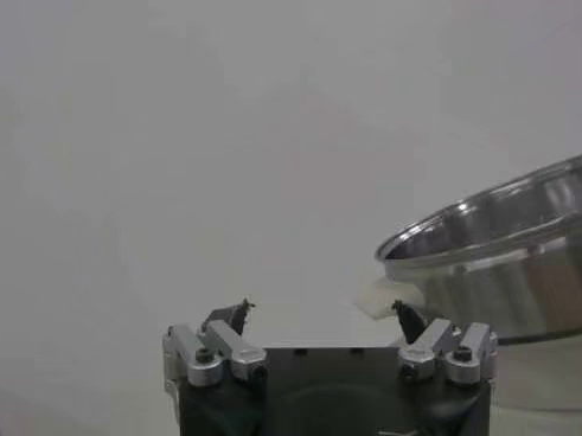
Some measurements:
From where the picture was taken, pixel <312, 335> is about 66 cm away.
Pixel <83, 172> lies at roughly 62 cm from the camera.
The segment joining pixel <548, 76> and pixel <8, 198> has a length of 92 cm.
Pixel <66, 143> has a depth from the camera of 61 cm.
